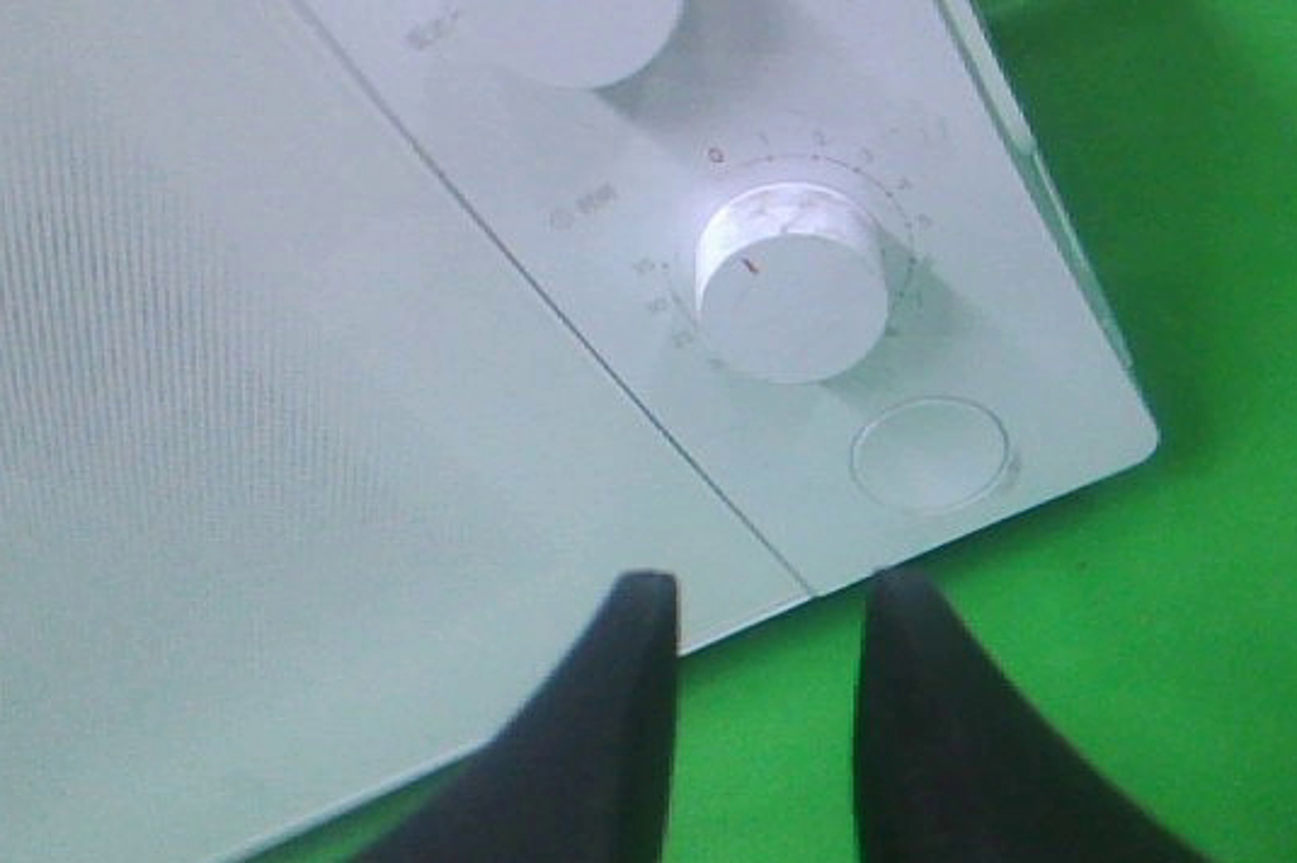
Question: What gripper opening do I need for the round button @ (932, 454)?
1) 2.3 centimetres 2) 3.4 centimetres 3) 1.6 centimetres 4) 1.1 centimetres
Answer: 2

